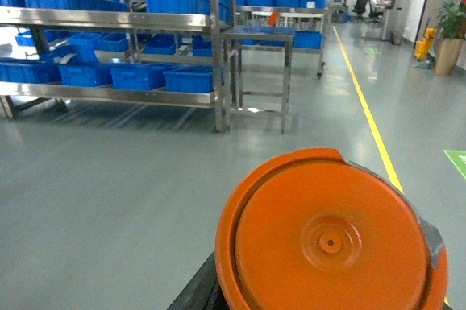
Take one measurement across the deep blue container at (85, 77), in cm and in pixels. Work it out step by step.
True size: about 16.9 cm
Edge pixels: (85, 64), (85, 86)
Size in pixels = 86 - 64 = 22 px
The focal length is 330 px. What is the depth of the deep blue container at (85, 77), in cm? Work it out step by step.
Depth = focal length * true size / size in pixels = 330 * 16.9 / 22 = 253.5 cm
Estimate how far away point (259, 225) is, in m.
0.069
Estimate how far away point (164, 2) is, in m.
2.053
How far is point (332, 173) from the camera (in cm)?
7.0
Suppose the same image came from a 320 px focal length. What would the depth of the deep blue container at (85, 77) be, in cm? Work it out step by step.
Depth = focal length * true size / size in pixels = 320 * 16.9 / 22 = 245.8 cm
